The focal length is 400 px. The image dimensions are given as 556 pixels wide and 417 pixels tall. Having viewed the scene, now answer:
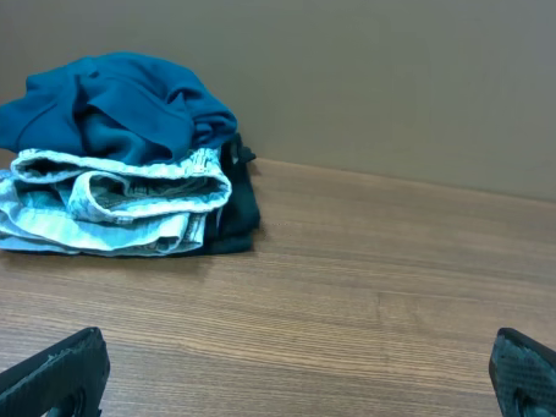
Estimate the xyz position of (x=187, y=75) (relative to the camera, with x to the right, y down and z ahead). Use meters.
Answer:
(-0.113, -0.168, 0.507)

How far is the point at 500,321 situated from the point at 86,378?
0.387 meters

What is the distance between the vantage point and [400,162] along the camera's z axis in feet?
2.018

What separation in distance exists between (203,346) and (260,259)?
0.122m

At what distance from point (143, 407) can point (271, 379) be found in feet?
0.287

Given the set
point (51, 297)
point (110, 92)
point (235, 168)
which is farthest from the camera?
point (235, 168)

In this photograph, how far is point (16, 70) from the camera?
0.596 metres

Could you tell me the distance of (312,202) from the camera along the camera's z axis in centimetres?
52.6

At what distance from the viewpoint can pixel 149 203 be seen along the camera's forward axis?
380mm

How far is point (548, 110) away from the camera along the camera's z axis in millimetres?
553

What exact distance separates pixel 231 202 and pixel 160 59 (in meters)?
0.222

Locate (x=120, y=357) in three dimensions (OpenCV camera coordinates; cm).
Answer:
(-11.3, 10.8, 29.3)

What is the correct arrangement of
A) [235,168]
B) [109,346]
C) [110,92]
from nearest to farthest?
[109,346] → [110,92] → [235,168]

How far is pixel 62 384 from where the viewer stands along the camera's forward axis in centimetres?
8.1

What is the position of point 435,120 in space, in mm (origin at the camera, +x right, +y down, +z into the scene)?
(235, -131, 576)

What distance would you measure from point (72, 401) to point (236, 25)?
1.749 ft

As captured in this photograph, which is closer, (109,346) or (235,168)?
(109,346)

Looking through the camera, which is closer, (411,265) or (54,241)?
(54,241)

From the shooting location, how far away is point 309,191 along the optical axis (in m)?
0.553

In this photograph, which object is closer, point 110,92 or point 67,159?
point 67,159

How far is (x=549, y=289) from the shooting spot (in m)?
0.421

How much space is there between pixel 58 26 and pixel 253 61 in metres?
0.272

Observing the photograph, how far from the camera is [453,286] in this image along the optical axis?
406mm
